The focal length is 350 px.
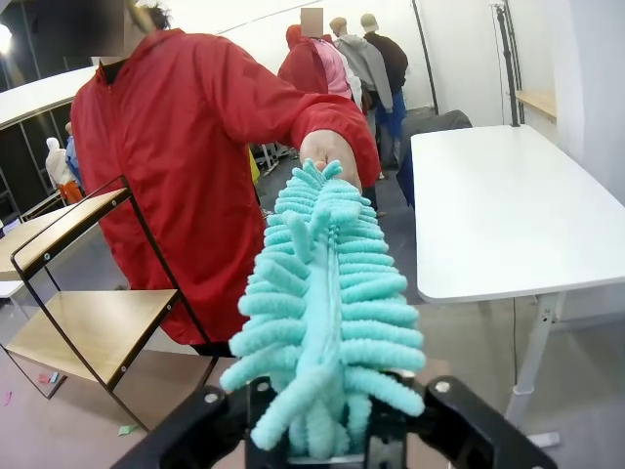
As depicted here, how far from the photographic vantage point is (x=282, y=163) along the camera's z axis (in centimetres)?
463.8

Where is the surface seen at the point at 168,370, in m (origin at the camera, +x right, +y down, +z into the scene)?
(-0.274, 0.242, 0.603)

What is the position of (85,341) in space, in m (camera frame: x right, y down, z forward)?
(-0.360, 0.155, 0.462)

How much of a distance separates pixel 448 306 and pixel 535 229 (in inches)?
42.16

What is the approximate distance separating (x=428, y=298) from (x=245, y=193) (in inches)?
16.22

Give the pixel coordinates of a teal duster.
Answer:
[327,323]

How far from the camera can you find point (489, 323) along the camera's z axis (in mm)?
1494

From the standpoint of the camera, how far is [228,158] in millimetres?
657

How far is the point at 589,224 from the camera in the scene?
641 mm

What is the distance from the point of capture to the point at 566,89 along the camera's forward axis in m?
1.024

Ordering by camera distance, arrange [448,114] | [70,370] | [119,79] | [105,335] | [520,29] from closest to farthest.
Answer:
[70,370] → [105,335] → [119,79] → [448,114] → [520,29]

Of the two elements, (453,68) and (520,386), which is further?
(453,68)

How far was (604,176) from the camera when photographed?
1011 mm

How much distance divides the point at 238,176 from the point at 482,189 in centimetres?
66.8

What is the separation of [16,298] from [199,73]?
1.822 m

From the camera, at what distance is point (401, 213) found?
2.625 metres

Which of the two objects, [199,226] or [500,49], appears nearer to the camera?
[199,226]

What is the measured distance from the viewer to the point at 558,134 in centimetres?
122.2
